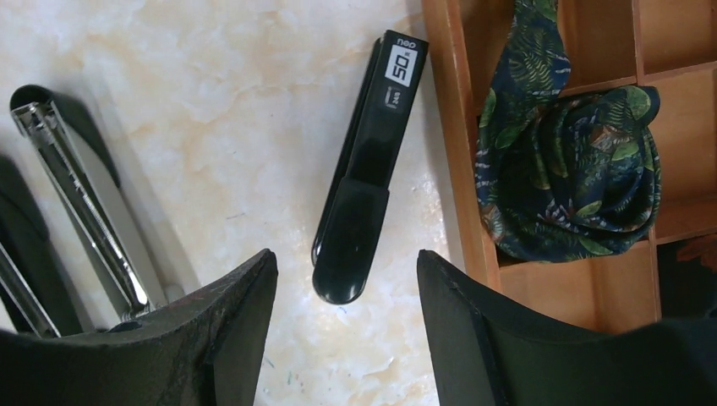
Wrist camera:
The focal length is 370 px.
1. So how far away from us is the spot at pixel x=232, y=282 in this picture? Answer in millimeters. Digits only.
104
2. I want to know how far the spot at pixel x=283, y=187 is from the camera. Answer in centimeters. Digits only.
23.5
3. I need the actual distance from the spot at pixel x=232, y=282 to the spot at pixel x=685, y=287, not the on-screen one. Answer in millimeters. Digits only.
221
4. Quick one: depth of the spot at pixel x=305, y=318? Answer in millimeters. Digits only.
251
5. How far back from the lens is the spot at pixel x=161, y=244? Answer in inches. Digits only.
9.5
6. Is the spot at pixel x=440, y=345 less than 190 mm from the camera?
yes
